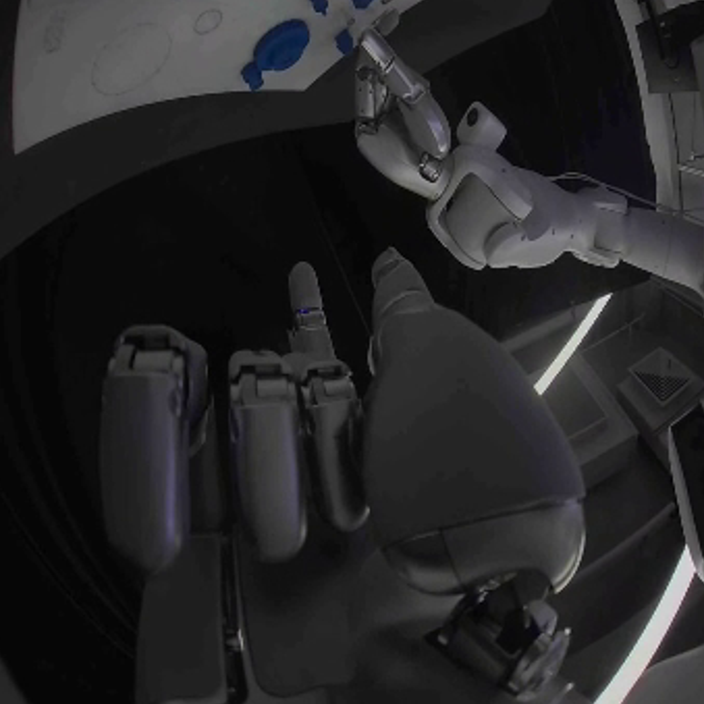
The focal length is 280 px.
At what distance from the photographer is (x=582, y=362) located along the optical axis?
184.7cm

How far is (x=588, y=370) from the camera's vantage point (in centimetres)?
179.5

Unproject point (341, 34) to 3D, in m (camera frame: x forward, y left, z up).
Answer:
(0.249, 0.020, 0.305)

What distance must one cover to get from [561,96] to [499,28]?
0.794 meters

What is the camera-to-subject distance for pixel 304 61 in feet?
0.903

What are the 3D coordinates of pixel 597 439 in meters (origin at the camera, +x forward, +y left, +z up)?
(1.543, -1.795, -0.566)

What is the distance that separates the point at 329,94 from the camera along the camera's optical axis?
43.2 centimetres

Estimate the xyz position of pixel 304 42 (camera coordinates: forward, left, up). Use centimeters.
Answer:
(21.3, 5.5, 25.1)

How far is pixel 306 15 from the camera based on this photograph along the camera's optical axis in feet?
0.624

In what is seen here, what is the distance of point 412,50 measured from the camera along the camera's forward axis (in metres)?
0.396

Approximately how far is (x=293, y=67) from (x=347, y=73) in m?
0.154

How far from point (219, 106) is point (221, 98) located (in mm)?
16

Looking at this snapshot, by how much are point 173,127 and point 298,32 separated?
16.4 cm

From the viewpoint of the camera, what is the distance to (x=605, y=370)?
1.851 meters

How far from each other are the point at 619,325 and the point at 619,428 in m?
1.025

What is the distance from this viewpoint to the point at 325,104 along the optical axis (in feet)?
1.555

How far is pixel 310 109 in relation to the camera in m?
0.452
